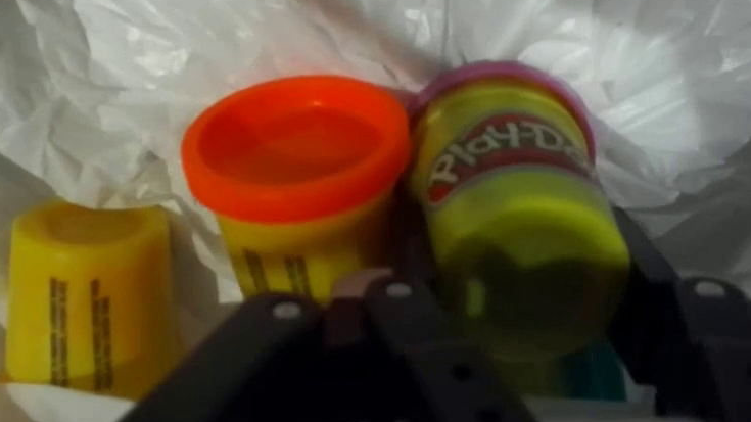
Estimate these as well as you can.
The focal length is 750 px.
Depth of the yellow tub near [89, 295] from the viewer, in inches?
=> 7.0 in
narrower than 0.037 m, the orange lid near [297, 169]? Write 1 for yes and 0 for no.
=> 0
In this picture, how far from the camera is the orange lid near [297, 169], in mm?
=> 163 mm
